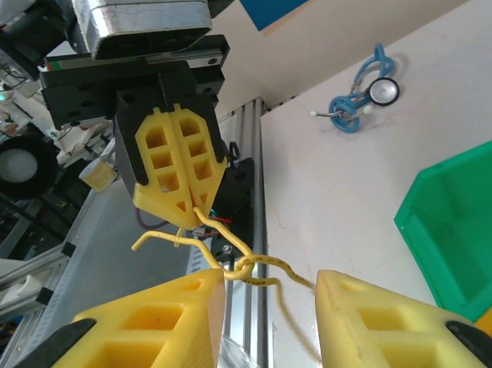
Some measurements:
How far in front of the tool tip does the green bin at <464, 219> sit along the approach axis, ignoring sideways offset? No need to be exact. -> 0.19 m.
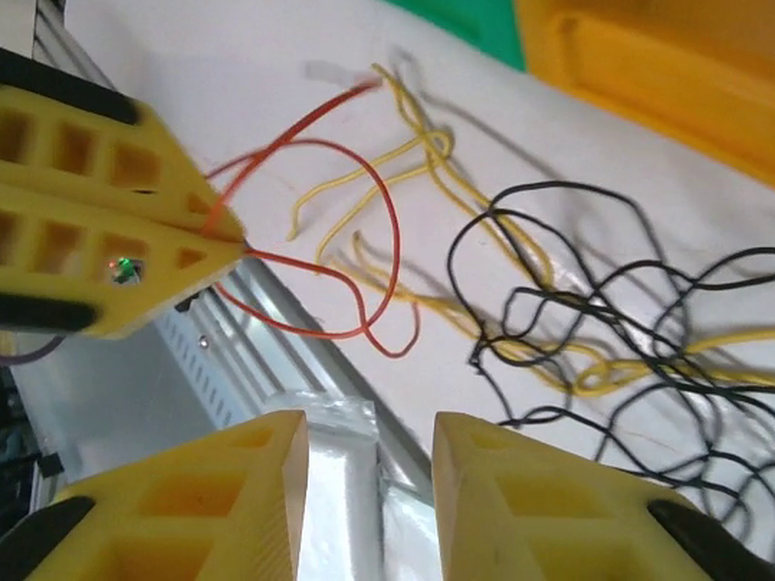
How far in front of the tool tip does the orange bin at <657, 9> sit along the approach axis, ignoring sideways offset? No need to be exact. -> 0.11 m.
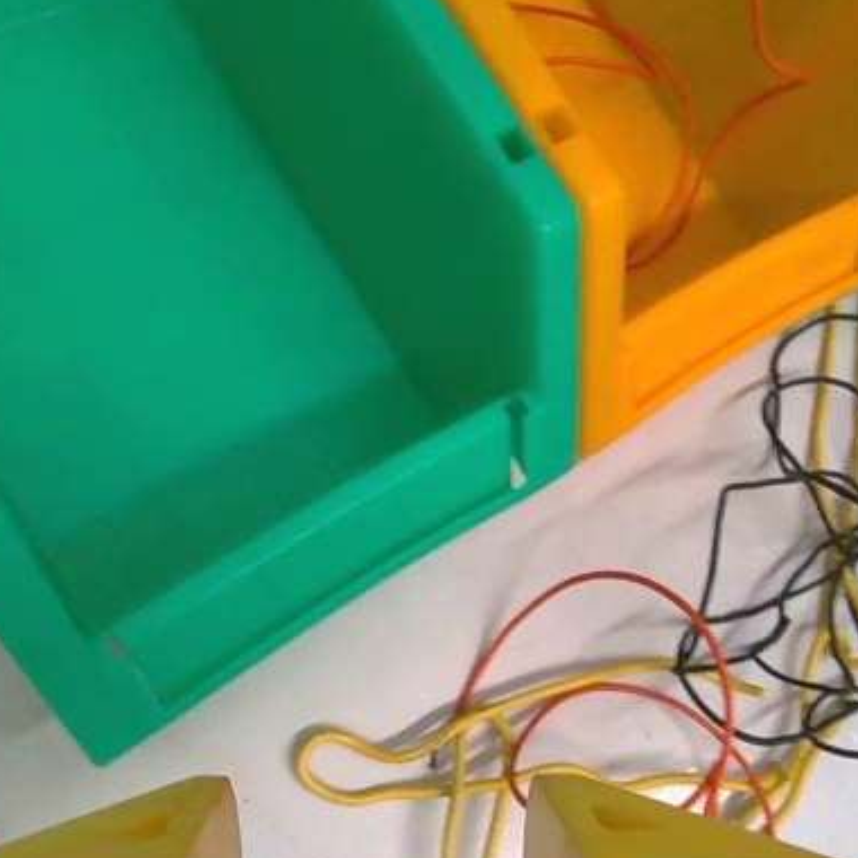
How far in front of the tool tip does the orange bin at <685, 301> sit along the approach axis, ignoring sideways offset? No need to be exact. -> 0.13 m.
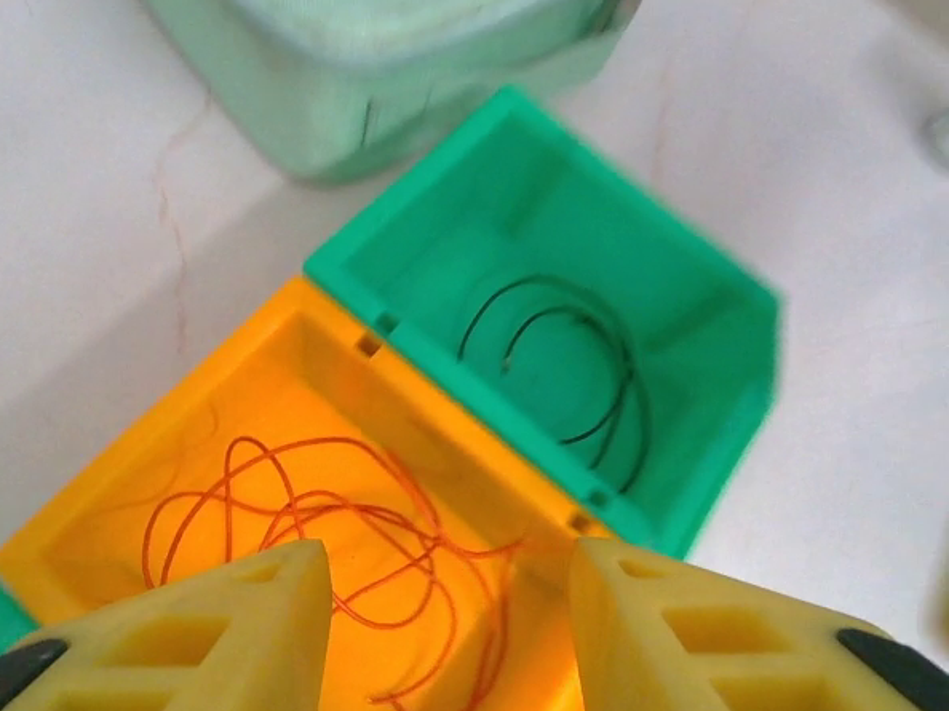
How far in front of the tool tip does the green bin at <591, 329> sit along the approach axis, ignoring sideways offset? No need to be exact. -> 0.21 m.
